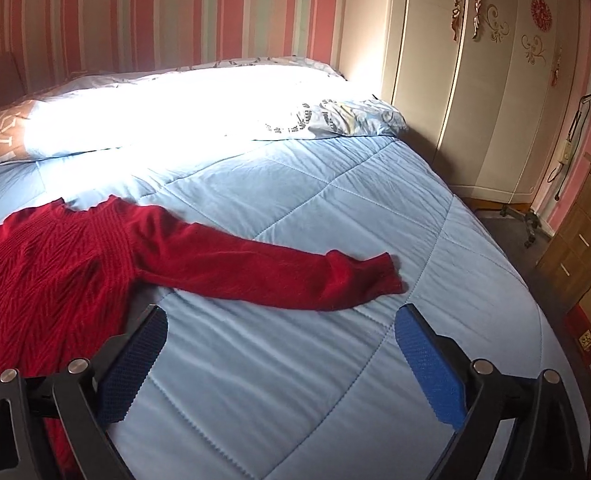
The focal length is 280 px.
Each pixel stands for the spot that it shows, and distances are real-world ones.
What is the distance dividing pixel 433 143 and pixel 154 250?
4.403ft

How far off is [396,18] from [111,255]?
49.37 inches

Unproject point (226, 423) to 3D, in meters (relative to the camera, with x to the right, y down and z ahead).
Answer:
(-0.063, 0.177, 0.226)

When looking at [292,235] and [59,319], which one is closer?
[59,319]

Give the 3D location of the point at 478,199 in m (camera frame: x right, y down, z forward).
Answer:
(1.168, -0.244, 1.532)

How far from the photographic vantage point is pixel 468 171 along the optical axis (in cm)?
138.3

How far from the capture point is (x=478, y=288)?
0.38m

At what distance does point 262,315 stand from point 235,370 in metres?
0.08

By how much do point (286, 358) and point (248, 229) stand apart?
0.767ft

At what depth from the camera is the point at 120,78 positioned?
899 millimetres

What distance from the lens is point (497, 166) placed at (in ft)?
4.52

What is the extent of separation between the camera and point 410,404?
250 mm

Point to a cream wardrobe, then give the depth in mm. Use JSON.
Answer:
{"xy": [486, 71], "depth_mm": 989}

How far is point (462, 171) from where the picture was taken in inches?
54.31

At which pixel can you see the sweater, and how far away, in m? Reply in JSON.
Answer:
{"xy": [48, 284], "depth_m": 0.299}

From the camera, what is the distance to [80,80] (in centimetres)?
86.1

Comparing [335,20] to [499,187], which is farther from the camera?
[499,187]

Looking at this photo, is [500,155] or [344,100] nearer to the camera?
[344,100]

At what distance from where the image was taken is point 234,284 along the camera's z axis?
36.6cm
